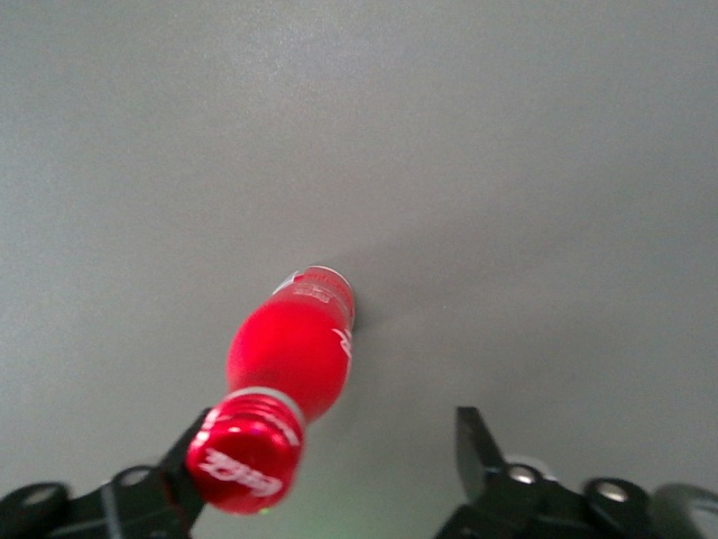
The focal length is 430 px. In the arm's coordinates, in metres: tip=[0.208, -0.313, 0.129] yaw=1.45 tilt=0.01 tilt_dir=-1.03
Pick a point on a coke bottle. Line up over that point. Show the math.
Coke bottle: pixel (295, 357)
Going straight down, the gripper lands at: (353, 318)
Gap right in the picture ~ -0.013 m
Gap up in the picture ~ 0.026 m (measured in the arm's xy plane; from this camera angle, the point appears below the landing spot)
Picture right, in the arm's axes = (cos(yaw), sin(yaw)) = (cos(1.45), sin(1.45)) = (0.121, 0.993)
Picture up, in the arm's axes = (-sin(yaw), cos(yaw)) = (-0.993, 0.121)
Move = gap right * picture right + gap up * picture up = -0.013 * (0.121, 0.993) + 0.026 * (-0.993, 0.121) = (-0.027, -0.010) m
Target = tip + move = (0.208, -0.313) + (-0.027, -0.010) = (0.181, -0.323) m
Length of the move = sqrt((-0.027)**2 + (-0.010)**2) = 0.029 m
Lined up before the move (within 0.02 m)? 0.029 >= 0.02, so no
